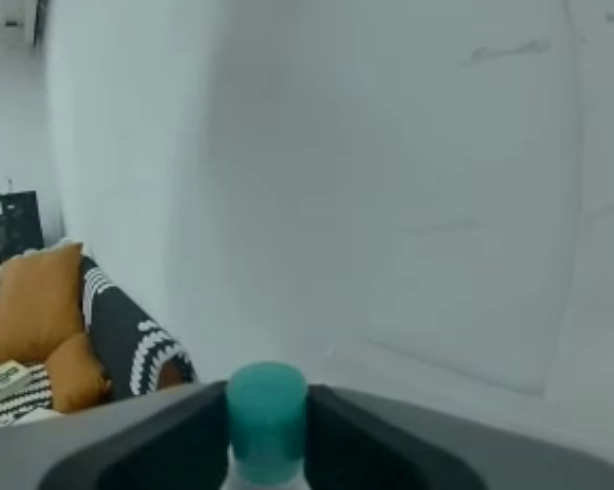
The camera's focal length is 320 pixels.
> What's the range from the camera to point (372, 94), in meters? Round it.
0.19 meters
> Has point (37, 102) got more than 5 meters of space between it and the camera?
no
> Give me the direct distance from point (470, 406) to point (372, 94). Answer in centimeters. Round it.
21 centimeters
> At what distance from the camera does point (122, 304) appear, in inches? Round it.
29 inches
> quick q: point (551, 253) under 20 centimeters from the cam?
yes
